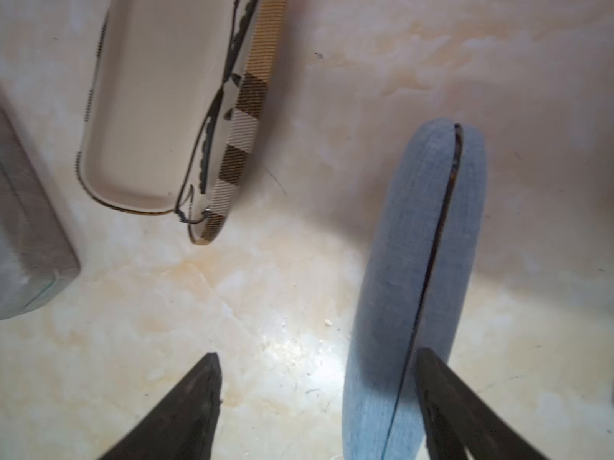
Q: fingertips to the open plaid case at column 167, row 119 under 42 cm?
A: Yes.
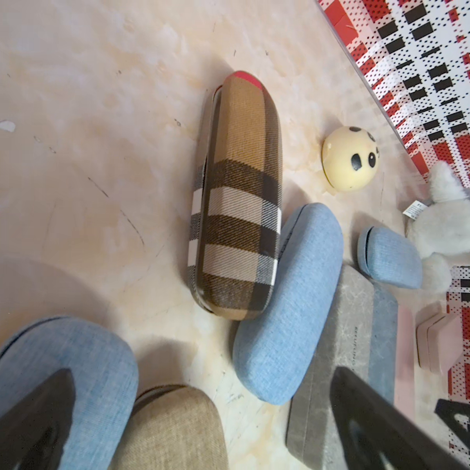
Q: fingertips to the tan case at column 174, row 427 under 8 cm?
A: Yes.
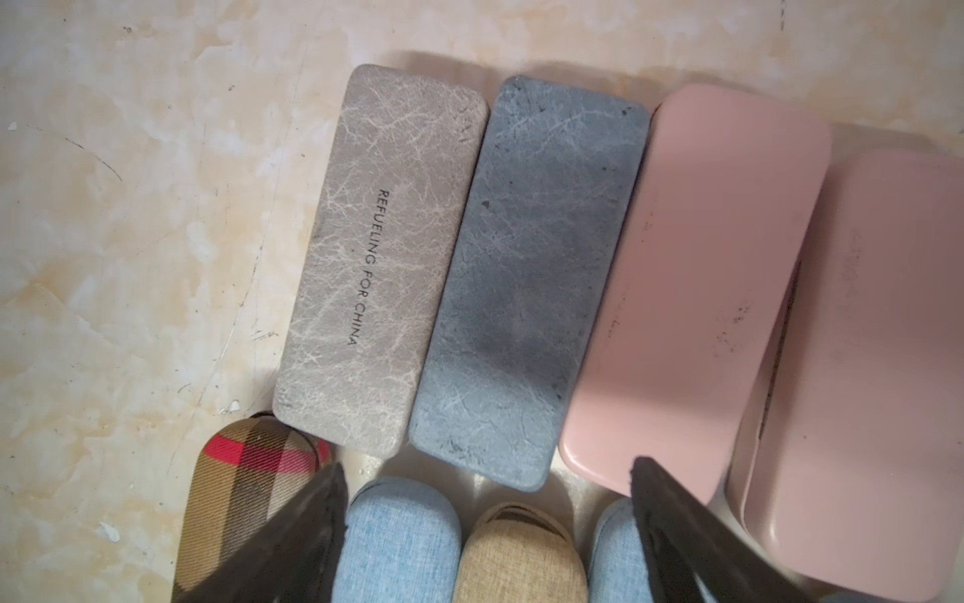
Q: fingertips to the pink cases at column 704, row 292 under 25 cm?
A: Yes.
